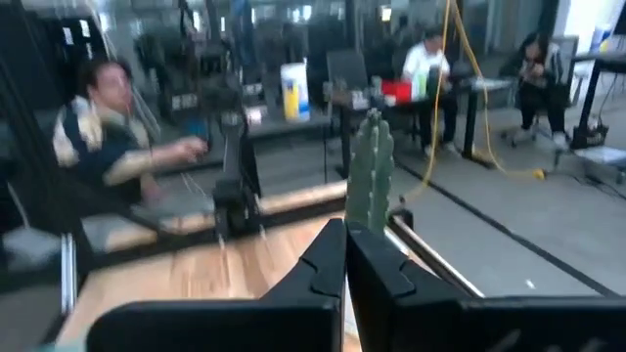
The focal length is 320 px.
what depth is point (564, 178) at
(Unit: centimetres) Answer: 283.1 centimetres
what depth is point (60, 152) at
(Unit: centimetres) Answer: 120.3 centimetres
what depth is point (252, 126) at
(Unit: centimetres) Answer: 136.9 centimetres
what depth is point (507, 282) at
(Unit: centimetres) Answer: 174.9 centimetres
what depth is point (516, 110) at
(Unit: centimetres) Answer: 395.3 centimetres
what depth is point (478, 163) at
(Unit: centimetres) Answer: 328.7 centimetres
